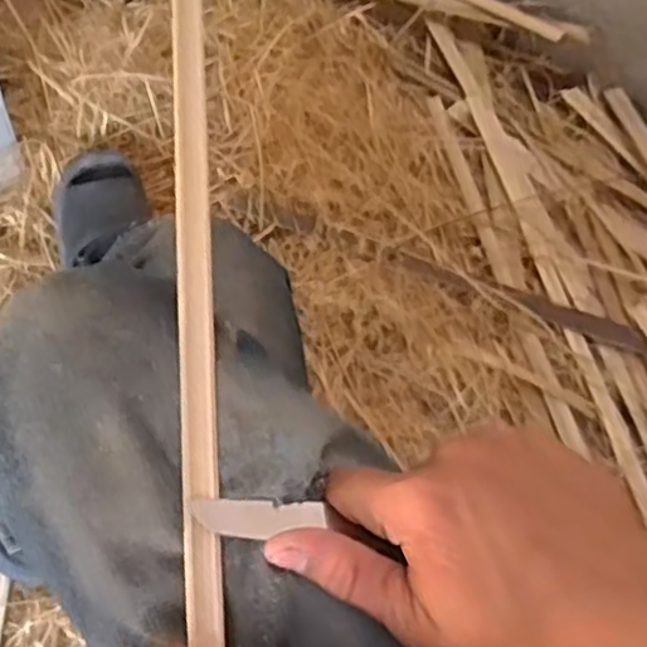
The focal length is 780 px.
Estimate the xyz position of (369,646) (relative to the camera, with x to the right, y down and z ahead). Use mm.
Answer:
(16, 128, 320)

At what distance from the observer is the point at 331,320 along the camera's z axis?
0.957 meters

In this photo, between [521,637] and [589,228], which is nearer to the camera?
[521,637]

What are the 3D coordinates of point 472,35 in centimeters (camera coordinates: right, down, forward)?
(20.7, -41.4, 115.4)

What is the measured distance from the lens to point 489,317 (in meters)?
0.950

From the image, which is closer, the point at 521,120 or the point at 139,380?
the point at 139,380

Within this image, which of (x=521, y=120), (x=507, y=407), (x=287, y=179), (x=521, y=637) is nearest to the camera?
(x=521, y=637)

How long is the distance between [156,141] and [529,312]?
0.520m

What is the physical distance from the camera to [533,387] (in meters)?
0.924

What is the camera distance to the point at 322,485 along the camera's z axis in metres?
0.329

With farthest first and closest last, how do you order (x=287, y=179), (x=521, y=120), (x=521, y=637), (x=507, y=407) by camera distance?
(x=521, y=120) → (x=287, y=179) → (x=507, y=407) → (x=521, y=637)

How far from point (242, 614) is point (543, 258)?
2.562 feet

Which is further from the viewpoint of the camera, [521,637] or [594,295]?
[594,295]

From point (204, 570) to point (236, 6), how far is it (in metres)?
0.929

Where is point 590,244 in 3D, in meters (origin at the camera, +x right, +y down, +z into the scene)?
(0.322, -0.099, 1.025)

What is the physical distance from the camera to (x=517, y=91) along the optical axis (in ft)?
3.695

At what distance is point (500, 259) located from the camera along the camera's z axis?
995mm

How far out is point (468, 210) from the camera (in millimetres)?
1024

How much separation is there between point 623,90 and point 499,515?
97.5cm

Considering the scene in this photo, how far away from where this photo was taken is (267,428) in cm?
31.8

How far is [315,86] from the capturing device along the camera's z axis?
1.054 metres

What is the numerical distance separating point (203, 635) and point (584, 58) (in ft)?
3.341

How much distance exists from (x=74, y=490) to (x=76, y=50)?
0.832 meters
